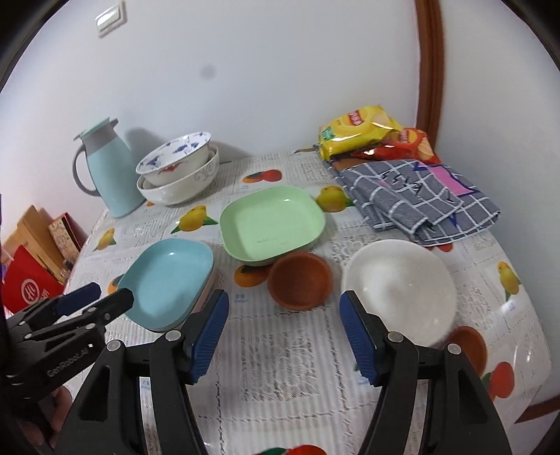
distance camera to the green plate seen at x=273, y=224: 33.4 cm
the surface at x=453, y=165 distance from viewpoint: 44.9 cm
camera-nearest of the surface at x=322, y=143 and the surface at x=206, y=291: The surface at x=206, y=291
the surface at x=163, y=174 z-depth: 34.1 cm
